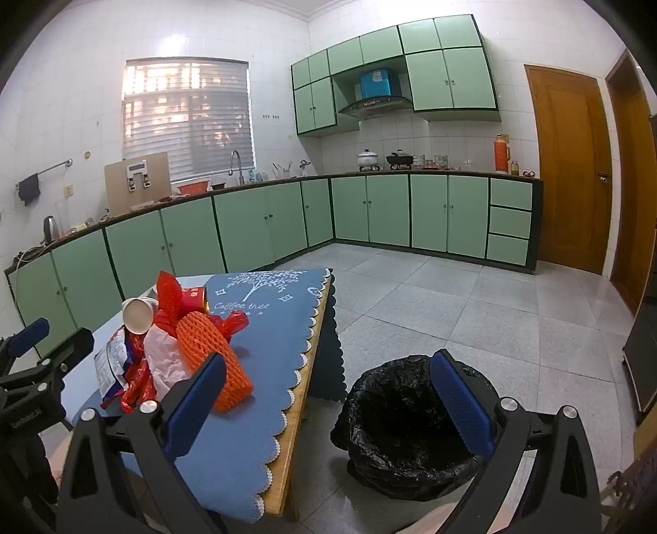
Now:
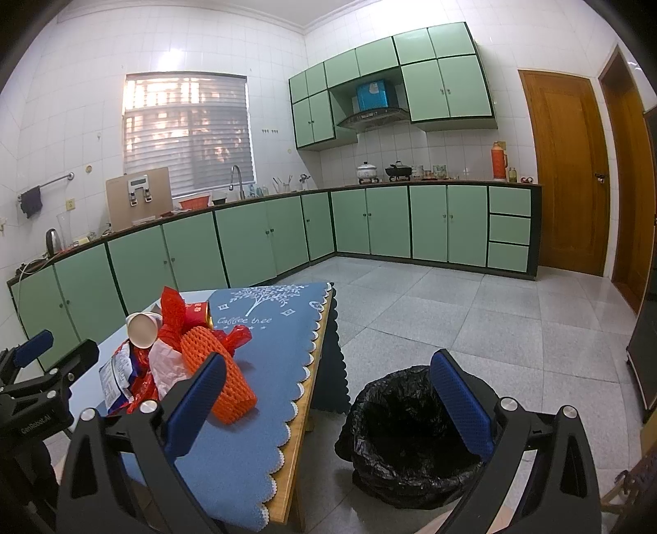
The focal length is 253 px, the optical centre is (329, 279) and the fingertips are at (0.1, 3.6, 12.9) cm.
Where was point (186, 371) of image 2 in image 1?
[181, 357]
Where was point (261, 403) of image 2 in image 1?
[257, 391]
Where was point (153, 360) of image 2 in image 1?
[148, 347]
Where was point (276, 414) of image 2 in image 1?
[273, 402]
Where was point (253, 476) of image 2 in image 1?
[248, 466]
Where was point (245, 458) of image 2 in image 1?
[240, 447]
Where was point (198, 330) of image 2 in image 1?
[194, 315]
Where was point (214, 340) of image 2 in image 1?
[210, 325]
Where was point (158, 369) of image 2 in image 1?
[153, 356]
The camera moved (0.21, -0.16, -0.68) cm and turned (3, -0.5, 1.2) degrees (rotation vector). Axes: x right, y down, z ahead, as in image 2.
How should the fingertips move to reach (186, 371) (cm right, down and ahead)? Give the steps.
Match in image 1: (181, 357)
Lens distortion: too large to triangulate
Depth by eye ≈ 28.5 cm
Right of the camera ≈ -19.3 cm
Down from the camera ≈ 12.4 cm
Offset = (right, down, depth) - fingertips = (-19.3, 12.4, 28.5) - (0.1, 3.6, 12.9) = (-19.4, 8.8, 15.6) cm
Between the fingers? no
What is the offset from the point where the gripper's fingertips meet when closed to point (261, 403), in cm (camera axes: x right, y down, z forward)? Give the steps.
Match in image 1: (257, 391)
Lens distortion: too large to triangulate
Depth by eye ≈ 28.5 cm
Right of the camera ≈ -8.6 cm
Down from the camera ≈ 15.8 cm
Offset = (right, down, depth) - fingertips = (-8.6, 15.8, 28.5) - (0.1, 3.6, 12.9) = (-8.7, 12.2, 15.6) cm
Between the fingers? no
